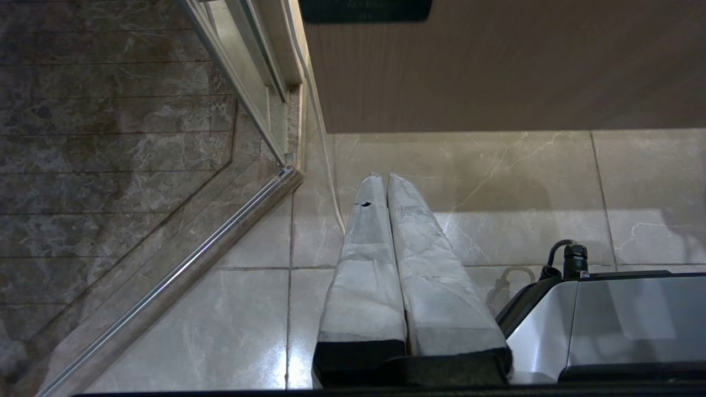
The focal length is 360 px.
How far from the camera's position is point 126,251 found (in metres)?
0.61

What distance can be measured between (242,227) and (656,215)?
752 mm

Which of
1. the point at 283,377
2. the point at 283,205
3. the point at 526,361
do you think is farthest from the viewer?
the point at 283,205

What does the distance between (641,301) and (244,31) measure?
569 mm

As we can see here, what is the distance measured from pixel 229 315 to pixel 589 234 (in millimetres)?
653

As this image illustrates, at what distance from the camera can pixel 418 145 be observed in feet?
2.26

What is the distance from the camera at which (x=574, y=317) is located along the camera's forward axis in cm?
38.0

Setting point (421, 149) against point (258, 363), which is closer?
point (258, 363)

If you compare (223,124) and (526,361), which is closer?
(526,361)

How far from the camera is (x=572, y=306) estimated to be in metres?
0.38

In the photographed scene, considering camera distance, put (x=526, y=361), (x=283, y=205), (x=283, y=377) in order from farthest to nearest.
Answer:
(x=283, y=205), (x=283, y=377), (x=526, y=361)

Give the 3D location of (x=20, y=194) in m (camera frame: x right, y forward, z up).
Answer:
(-0.585, 0.644, 0.022)

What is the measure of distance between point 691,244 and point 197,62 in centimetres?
99.1

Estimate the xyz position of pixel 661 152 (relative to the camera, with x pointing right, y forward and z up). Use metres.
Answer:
(0.603, 0.677, 0.105)

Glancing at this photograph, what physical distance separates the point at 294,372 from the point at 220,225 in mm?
273

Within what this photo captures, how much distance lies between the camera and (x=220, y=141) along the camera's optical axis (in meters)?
0.68

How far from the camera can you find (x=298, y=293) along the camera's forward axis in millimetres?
614

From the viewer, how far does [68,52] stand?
725mm

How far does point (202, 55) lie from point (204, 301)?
1.586 feet

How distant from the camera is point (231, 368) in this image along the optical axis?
1.905ft

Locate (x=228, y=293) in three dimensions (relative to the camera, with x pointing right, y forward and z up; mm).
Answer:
(-204, 612, -148)

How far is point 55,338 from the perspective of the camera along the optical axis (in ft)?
1.93

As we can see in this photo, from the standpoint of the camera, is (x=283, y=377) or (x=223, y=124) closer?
(x=283, y=377)
